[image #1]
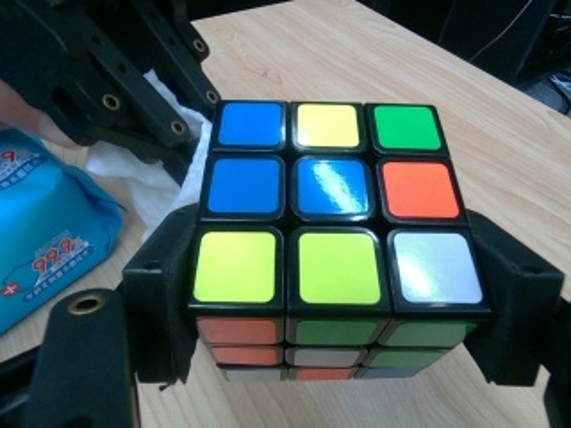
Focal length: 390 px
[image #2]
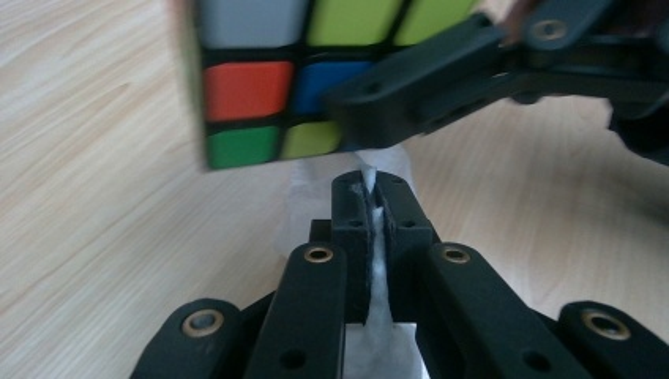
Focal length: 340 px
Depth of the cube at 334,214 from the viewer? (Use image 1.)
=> around 72 mm
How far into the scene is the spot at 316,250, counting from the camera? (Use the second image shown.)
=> around 82 mm
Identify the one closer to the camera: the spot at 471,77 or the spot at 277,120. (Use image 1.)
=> the spot at 277,120
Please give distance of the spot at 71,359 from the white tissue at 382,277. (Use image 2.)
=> around 145 mm
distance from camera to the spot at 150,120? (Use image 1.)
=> around 120 mm
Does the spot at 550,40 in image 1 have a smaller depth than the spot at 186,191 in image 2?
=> no
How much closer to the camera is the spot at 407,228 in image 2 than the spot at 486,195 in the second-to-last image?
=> 187 mm
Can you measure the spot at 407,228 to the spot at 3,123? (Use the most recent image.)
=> around 238 mm
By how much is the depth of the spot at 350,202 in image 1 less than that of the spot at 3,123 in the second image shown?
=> 120 mm
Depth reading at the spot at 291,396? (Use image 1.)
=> around 178 mm
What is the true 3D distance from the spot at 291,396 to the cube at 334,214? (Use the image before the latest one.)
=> around 135 mm
